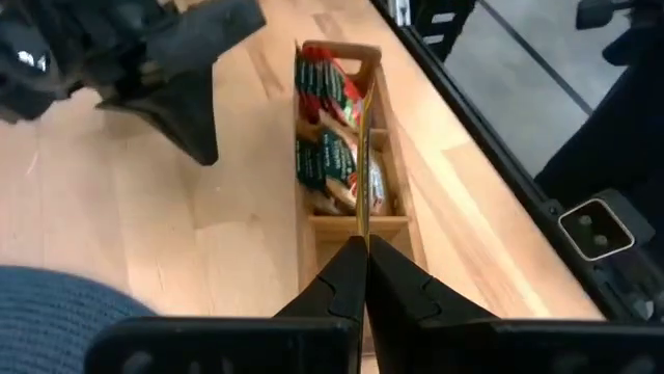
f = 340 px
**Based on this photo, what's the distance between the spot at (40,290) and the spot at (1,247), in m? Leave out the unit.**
0.044

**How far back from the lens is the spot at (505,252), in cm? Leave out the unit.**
29.1

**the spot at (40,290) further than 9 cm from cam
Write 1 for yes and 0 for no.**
1

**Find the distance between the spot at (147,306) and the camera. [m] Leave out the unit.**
0.221

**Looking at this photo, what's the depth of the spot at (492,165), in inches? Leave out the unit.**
13.4

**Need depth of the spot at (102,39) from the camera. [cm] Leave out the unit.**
17.6

